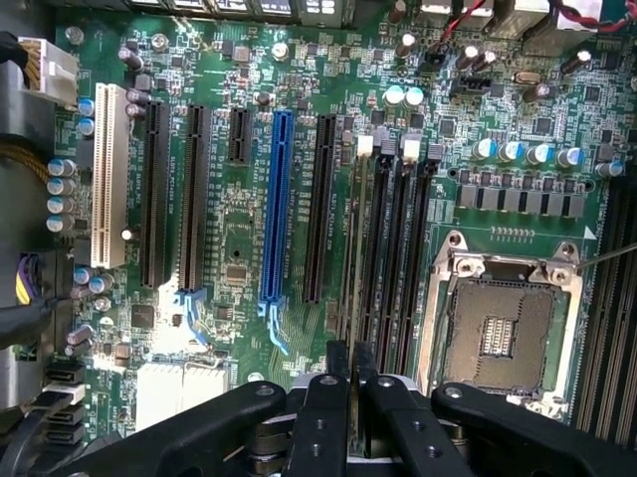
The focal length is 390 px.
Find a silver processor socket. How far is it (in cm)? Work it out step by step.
Position in the image: (503, 323)
Edge pixels: (425, 313), (575, 331)
Size in the image = √((575 − 425)² + (331 − 313)²) = 151 px
Real size ≈ 7.8 cm
Depth = focal length × real size / size in the image = 390 × 7.8 / 151 = 20.1 cm
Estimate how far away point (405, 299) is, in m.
0.197
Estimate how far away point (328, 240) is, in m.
0.198
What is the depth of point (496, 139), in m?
0.189
